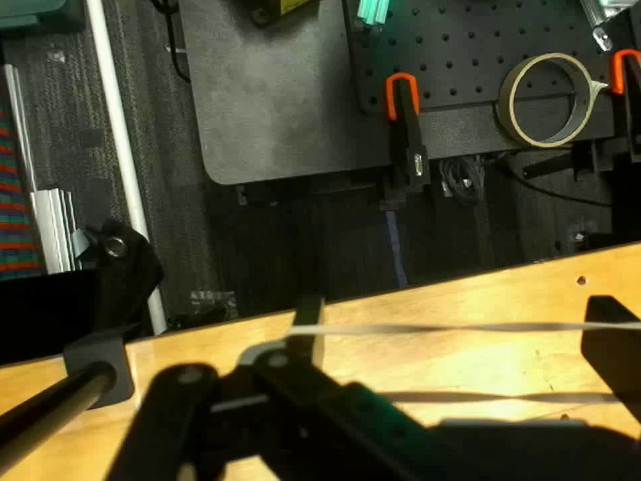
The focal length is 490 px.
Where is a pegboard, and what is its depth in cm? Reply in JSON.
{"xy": [459, 58], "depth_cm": 49.8}
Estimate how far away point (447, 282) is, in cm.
45.4
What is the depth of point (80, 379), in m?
0.372
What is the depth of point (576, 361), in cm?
46.9
